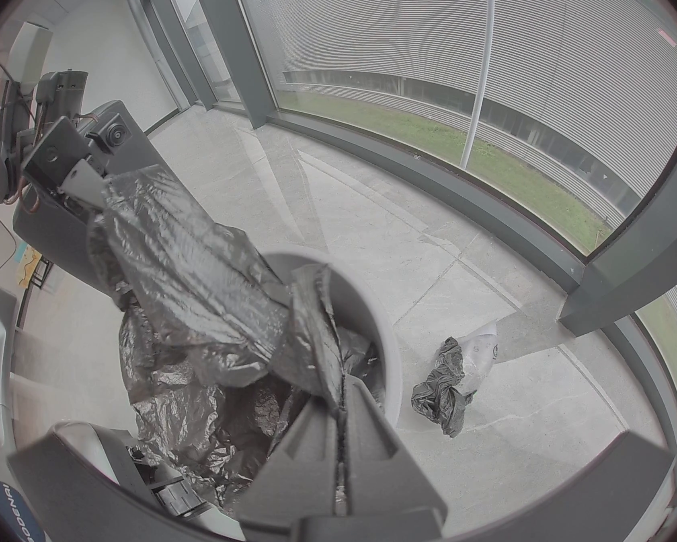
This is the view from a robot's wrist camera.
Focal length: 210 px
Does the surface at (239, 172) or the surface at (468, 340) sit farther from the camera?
the surface at (239, 172)

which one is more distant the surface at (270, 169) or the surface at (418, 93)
the surface at (270, 169)

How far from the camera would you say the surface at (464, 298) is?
361mm

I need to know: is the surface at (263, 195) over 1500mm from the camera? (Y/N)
N

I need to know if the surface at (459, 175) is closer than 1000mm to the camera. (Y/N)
Y

